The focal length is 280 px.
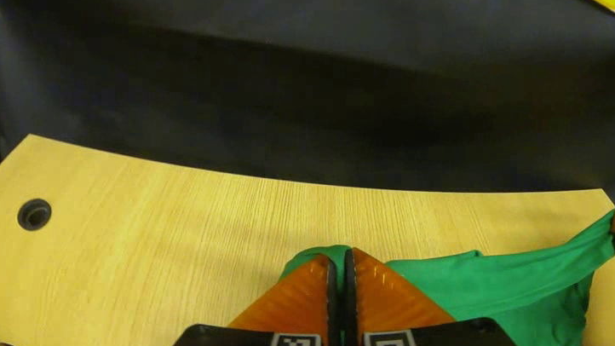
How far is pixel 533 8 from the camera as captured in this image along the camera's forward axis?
205 mm

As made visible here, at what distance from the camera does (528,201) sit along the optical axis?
0.32 m

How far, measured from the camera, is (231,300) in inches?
8.22

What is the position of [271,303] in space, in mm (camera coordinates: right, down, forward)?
(-15, 57, 92)

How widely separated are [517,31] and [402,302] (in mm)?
384

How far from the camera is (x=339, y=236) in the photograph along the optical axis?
27.1cm

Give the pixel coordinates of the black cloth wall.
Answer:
(312,58)

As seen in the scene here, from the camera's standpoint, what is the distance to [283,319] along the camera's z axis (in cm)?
8.1

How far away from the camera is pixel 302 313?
86 millimetres

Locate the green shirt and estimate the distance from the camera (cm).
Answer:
[517, 297], 18.9 cm

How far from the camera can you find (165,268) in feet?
0.72

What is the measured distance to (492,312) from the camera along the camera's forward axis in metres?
0.18

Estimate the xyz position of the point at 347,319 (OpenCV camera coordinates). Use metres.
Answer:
(0.012, 0.062, 0.086)

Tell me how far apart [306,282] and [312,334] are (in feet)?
0.13
